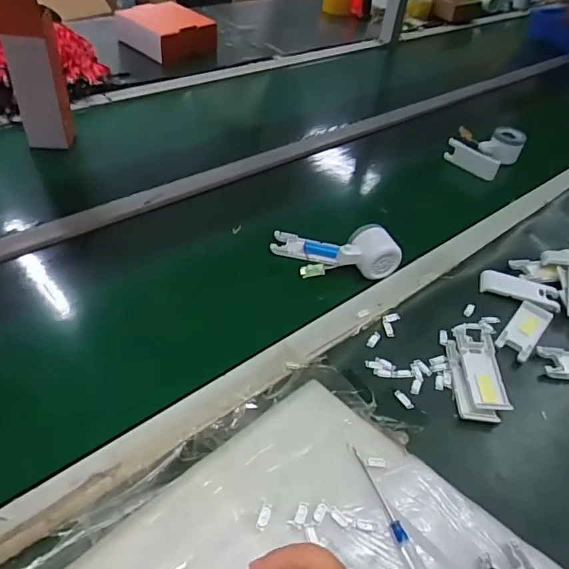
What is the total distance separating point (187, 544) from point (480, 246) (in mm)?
549

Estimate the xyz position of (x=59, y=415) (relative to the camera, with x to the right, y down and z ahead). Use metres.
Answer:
(-0.352, 0.205, 0.780)

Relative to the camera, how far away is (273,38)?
1704 mm

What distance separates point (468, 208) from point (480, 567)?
1.924 ft

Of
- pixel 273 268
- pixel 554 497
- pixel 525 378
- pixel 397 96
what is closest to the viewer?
pixel 554 497

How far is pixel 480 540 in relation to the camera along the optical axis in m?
0.423

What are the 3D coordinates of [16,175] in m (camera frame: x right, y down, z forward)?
(-0.426, -0.173, 0.791)

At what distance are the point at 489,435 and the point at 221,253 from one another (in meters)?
0.475

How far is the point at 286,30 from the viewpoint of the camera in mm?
1673

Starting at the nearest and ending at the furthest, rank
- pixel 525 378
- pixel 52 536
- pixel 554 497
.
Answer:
1. pixel 52 536
2. pixel 554 497
3. pixel 525 378

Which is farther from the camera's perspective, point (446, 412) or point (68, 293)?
point (68, 293)

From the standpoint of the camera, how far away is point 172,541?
392 mm

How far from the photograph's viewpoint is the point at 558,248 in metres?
0.752

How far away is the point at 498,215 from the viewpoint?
0.786m

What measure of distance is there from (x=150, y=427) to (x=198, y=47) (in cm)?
96.3

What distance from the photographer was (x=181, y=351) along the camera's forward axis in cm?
80.7

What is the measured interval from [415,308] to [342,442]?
22.2cm

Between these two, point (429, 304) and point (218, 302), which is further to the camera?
point (218, 302)

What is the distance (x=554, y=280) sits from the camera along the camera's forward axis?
696mm

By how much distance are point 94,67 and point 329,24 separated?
33.86 inches

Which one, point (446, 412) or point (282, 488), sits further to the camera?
point (446, 412)

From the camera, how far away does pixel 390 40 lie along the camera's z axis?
4.565 feet

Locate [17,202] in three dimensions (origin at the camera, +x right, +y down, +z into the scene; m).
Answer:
(-0.417, -0.128, 0.778)
